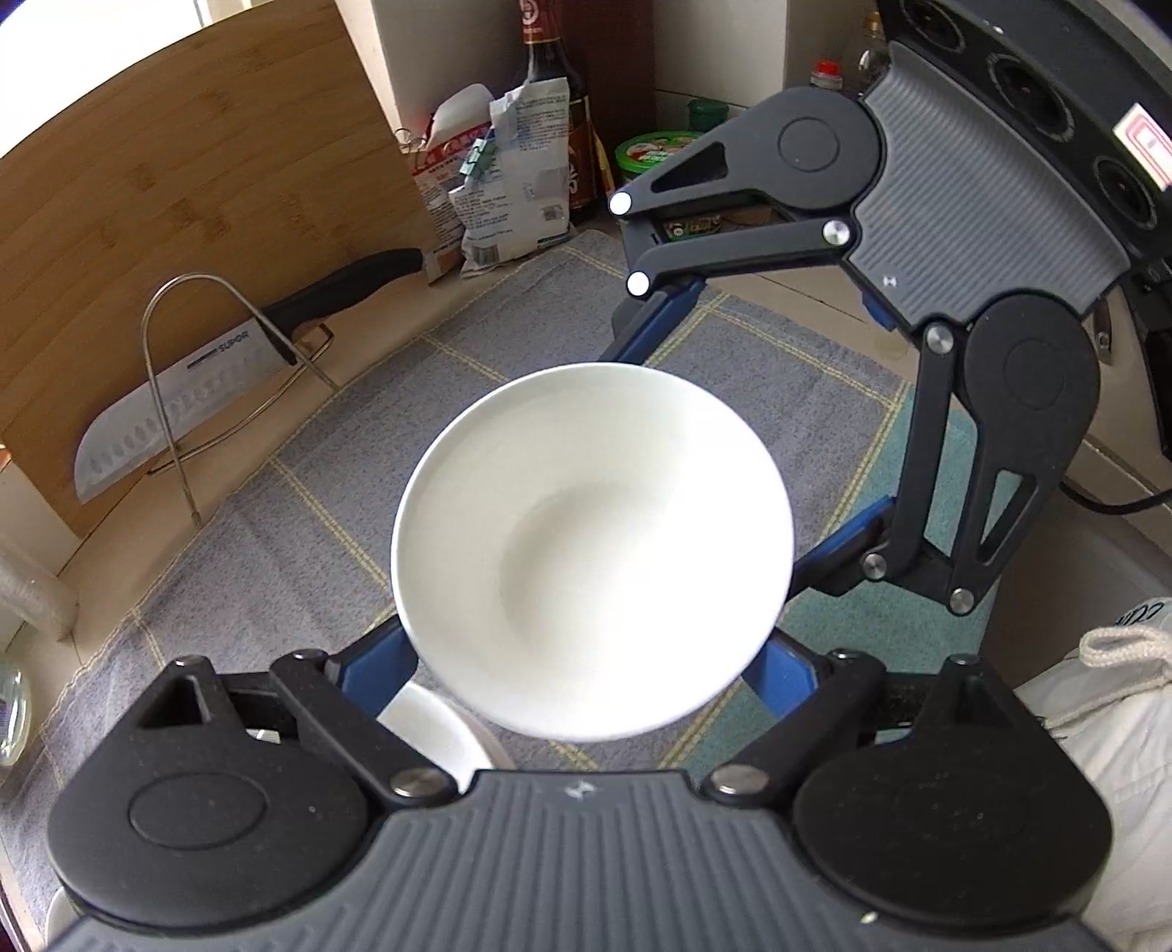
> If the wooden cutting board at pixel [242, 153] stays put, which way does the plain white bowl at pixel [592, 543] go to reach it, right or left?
left
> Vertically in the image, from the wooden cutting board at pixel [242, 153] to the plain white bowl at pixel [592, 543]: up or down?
down
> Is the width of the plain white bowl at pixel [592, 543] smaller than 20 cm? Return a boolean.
True
